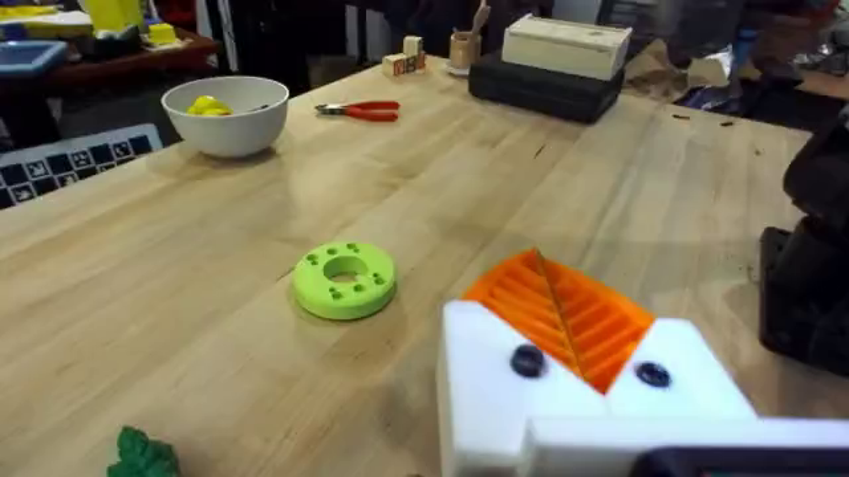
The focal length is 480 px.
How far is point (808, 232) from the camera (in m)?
0.389
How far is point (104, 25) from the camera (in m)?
1.342
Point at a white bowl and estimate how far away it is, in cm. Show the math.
Pixel: (227, 133)
Endpoints: (169, 117), (285, 117)
Size in pixels = 285 − 169 = 116 px
Actual size ≈ 13.3 cm
Depth = focal length × actual size / size in pixels = 480 × 13.3 / 116 = 55.0 cm
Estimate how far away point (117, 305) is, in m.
0.402
